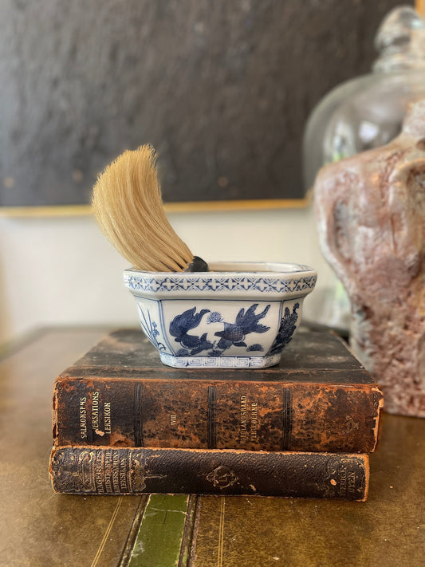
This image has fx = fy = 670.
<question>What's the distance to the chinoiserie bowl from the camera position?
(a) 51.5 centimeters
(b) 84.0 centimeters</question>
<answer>a</answer>
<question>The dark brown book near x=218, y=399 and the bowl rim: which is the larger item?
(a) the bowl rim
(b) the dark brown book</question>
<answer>b</answer>
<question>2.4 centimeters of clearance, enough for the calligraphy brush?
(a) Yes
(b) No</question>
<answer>b</answer>
